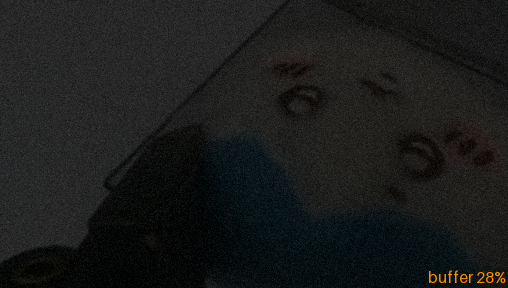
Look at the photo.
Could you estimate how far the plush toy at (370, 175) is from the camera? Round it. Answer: Maybe 7 cm.
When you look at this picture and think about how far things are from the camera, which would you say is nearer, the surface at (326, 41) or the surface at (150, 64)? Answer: The closer one is the surface at (326, 41).
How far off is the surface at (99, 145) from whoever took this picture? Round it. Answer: 27 cm from the camera.
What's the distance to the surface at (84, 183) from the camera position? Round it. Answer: Looks like 26 cm.
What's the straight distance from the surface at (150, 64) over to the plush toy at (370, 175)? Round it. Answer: It comes to 24 cm.
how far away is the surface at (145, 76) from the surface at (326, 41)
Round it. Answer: Close to 22 cm.
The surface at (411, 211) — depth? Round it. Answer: Depth: 7 cm.
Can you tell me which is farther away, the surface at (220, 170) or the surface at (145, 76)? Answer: Farther: the surface at (145, 76)
